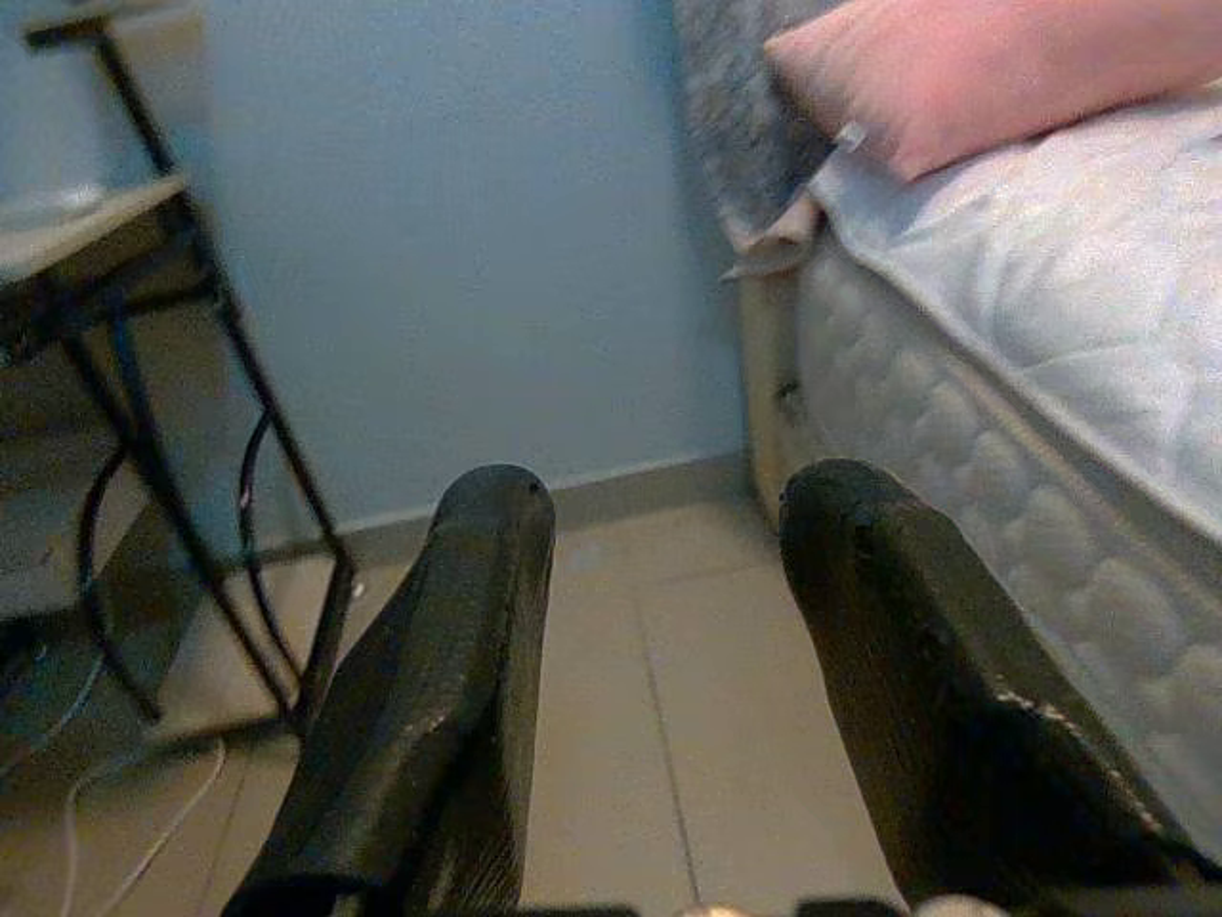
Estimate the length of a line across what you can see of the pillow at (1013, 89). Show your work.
Real span ≈ 37.1 cm
Endpoints: (789, 89), (1180, 89)
Span in the image = 1180 - 789 = 391 px
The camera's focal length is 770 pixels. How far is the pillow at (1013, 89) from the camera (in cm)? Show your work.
Depth = focal length · real span / span in the image = 770 · 37.1 / 391 = 73.1 cm
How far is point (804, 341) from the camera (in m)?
0.866
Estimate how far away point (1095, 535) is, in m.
0.439
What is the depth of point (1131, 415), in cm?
43.6
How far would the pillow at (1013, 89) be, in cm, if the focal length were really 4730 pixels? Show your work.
Depth = focal length · real span / span in the image = 4730 · 37.1 / 391 = 448.8 cm
